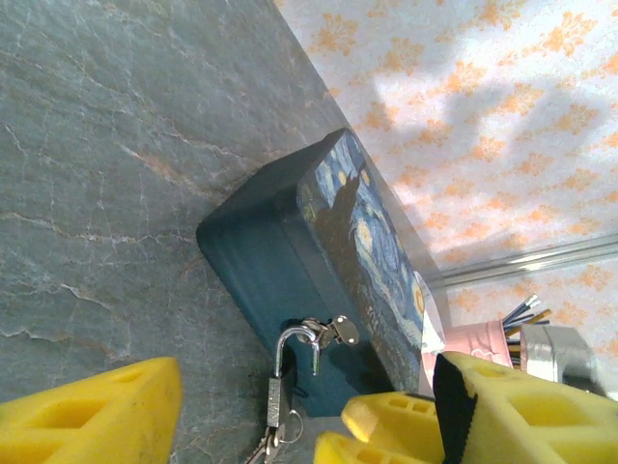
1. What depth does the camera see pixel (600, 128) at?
I'd say 57 centimeters.
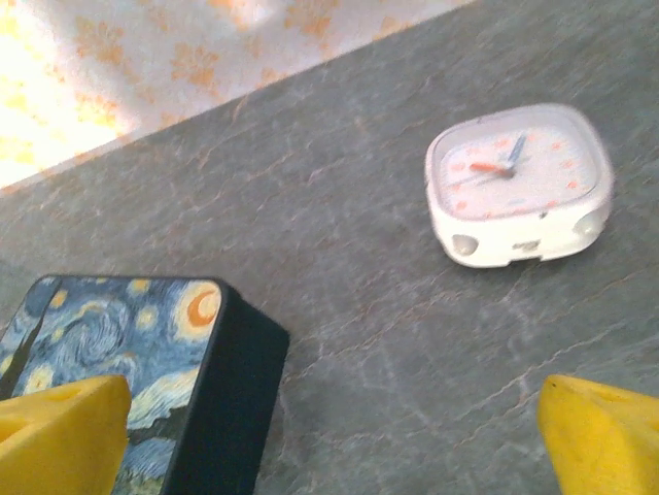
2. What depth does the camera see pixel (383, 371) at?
I'd say 23 centimeters.
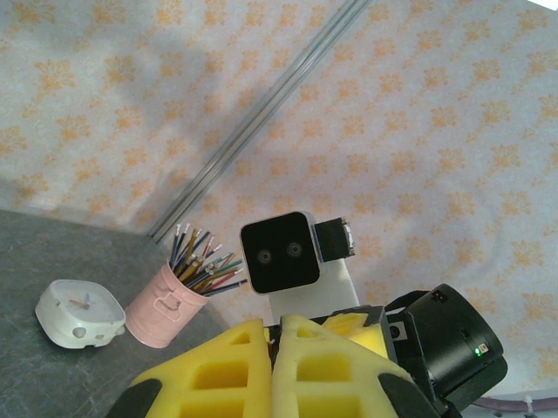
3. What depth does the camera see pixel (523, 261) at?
I'd say 62 centimeters.
